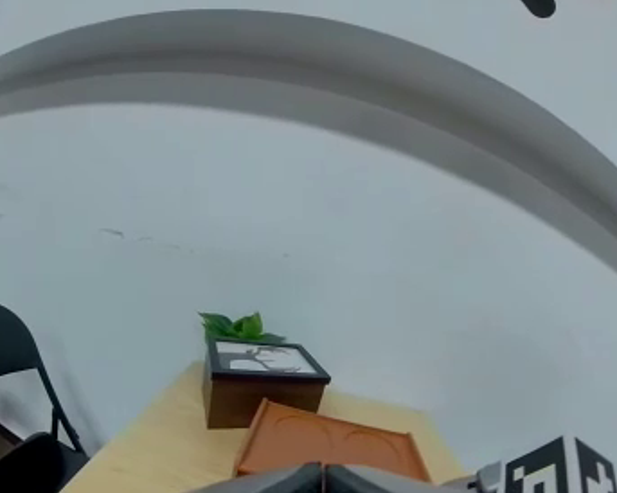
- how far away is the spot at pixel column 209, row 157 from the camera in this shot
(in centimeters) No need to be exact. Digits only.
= 66
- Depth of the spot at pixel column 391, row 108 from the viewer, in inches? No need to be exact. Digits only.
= 25
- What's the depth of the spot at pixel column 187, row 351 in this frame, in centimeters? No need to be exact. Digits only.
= 64
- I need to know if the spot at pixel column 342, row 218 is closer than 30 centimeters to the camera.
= no
